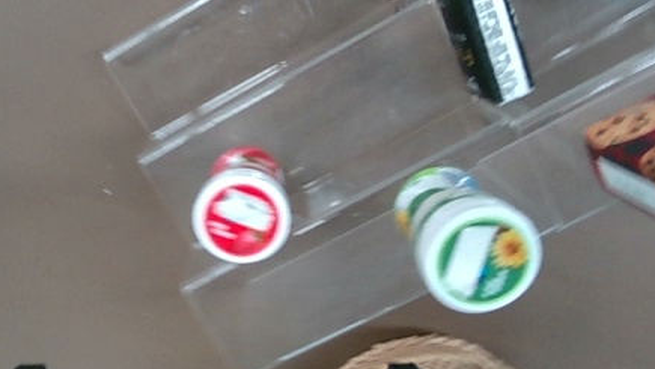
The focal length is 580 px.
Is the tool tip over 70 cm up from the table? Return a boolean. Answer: false
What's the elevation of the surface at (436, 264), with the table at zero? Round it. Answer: Its height is 23 cm.
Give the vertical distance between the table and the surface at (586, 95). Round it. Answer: It's 14 cm up.
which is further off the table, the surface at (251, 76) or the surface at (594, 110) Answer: It's the surface at (594, 110).
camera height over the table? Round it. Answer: It's 49 cm up.
